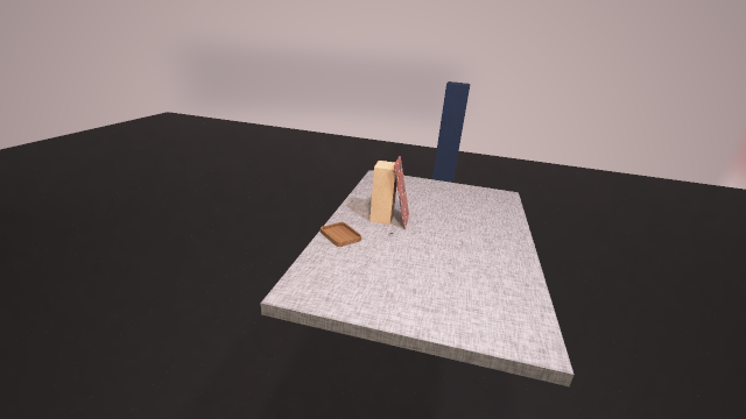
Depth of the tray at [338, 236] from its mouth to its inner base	0.3 inches
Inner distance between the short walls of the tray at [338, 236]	3.2 inches
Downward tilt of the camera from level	25°
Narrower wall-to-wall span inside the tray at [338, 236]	2.4 inches
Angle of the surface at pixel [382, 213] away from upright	0°
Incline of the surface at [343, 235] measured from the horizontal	4°
